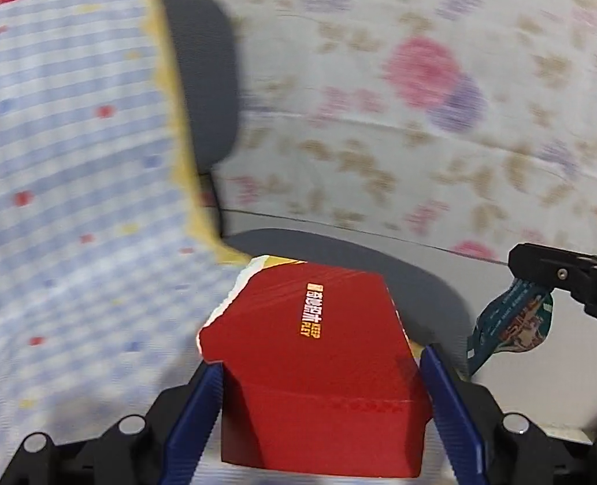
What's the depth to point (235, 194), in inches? 25.7 inches
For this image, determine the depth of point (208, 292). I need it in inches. 13.7 inches
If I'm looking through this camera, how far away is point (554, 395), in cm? 59.4 centimetres
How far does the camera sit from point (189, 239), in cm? 43.2 centimetres
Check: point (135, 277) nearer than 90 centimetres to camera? Yes
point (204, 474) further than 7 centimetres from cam Yes
